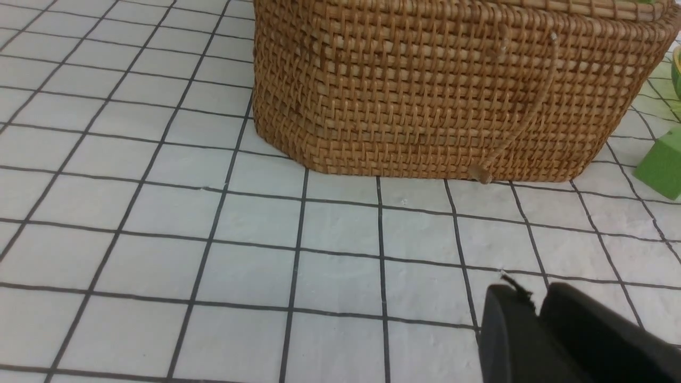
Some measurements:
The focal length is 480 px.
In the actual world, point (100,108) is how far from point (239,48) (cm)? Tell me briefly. Point (239,48) lies at a distance from point (100,108) of about 13.2 cm.
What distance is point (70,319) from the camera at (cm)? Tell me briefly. From the viewpoint of this photo, point (70,319) is 21.8 cm away.
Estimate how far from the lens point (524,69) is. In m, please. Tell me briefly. From where the picture was taken, point (524,69) is about 0.272 m away.
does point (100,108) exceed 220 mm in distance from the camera yes
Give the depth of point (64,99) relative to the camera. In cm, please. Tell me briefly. The distance from the camera to point (64,99) is 32.7 cm.
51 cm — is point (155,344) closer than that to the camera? yes
